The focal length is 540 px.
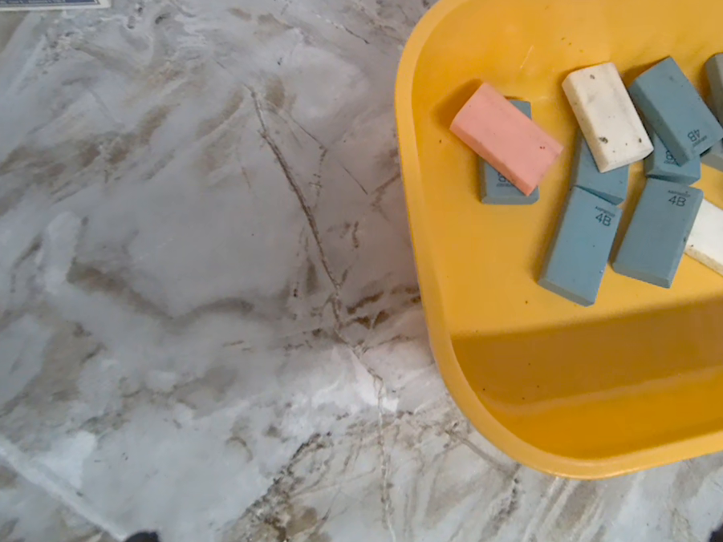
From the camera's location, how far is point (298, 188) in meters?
0.24

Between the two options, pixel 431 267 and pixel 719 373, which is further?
pixel 719 373

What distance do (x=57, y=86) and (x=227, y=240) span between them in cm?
9.2

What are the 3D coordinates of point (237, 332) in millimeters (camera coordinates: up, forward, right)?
(-22, 225, -47)

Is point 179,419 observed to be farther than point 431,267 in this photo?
Yes

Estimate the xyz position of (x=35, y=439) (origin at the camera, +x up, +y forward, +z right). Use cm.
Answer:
(-5.6, 21.6, -11.4)

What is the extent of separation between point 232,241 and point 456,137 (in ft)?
0.35

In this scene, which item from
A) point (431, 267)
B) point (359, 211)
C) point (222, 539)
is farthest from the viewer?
point (359, 211)

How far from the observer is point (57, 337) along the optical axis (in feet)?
0.73

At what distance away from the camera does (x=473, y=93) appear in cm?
23.7

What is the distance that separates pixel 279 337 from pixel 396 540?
87mm

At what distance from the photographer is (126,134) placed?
0.24 meters

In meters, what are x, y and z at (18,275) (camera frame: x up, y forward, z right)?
(-0.001, 0.226, -0.127)

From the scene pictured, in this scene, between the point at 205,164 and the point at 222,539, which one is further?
the point at 205,164

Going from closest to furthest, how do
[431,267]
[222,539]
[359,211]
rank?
1. [431,267]
2. [222,539]
3. [359,211]

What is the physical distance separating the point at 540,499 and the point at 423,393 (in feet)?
0.21

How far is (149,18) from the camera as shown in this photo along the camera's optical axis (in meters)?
0.25

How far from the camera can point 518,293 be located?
22.9cm

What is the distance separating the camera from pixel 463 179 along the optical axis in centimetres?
23.7

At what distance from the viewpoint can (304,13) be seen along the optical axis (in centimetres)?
25.2

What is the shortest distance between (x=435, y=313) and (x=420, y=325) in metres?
0.07

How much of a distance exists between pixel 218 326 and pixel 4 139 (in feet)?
0.36

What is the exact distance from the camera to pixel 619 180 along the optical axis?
23.0 cm
